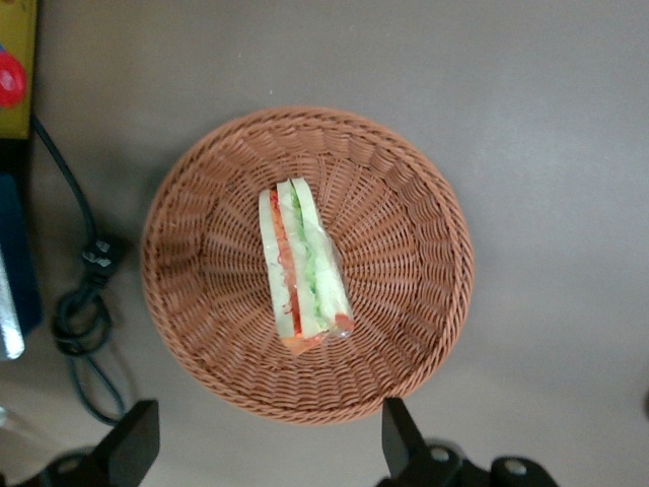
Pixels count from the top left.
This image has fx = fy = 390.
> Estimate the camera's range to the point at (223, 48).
Approx. 14.0 inches
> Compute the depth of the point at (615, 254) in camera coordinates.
Approx. 15.0 inches
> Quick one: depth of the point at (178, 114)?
Approx. 14.6 inches
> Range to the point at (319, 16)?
Approx. 13.6 inches
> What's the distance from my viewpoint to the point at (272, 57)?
Approx. 14.0 inches
